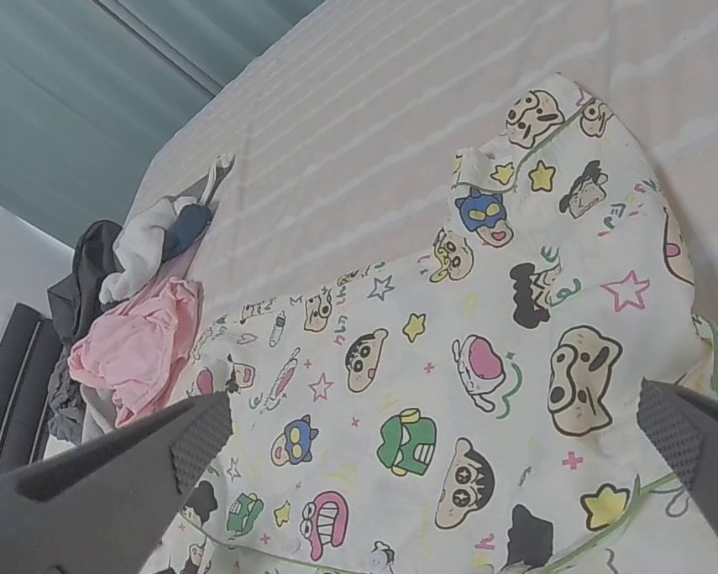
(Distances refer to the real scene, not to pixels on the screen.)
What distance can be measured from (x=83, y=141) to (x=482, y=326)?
214.7cm

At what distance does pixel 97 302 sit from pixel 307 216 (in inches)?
16.16

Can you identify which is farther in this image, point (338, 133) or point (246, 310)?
point (338, 133)

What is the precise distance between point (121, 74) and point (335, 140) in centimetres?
143.7

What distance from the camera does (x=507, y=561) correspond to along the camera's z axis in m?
0.204

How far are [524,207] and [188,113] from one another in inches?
67.42

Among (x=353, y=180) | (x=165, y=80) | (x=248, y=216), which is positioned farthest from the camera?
(x=165, y=80)

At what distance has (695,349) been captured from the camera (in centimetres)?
15.5

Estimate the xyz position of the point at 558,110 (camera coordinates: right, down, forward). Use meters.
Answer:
(0.152, -0.130, 0.288)

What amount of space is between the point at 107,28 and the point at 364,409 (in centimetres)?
169.5

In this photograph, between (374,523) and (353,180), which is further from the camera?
(353,180)

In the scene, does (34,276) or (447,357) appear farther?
(34,276)

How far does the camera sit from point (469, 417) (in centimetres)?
27.1

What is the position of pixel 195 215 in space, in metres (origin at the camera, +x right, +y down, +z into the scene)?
(-0.290, -0.117, 0.748)

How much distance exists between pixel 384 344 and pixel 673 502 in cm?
24.0

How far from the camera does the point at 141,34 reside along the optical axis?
1.345m

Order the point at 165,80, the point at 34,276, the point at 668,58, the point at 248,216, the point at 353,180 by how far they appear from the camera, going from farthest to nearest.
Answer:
the point at 34,276 > the point at 165,80 > the point at 248,216 > the point at 353,180 > the point at 668,58

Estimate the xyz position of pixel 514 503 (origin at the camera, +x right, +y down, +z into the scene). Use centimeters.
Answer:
(7.4, 11.2, 20.7)

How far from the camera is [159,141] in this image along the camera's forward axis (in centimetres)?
179.4

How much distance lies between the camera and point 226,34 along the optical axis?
136.4cm

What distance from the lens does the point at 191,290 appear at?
2.191ft

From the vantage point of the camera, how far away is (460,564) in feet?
0.761

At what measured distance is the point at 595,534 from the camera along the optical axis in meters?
0.156
